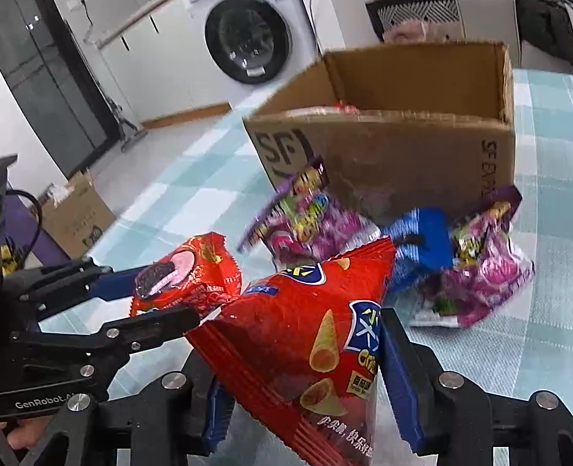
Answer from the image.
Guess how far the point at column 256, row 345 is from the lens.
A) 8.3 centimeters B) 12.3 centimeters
A
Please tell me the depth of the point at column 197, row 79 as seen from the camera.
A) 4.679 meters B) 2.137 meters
B
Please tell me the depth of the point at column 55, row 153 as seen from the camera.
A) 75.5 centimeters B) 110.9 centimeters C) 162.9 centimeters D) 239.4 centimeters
D
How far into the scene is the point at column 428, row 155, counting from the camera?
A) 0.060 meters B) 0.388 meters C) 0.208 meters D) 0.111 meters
C
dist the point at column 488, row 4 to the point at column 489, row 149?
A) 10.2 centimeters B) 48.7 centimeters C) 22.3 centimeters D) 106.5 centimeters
D
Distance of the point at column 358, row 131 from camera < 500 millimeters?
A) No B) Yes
B
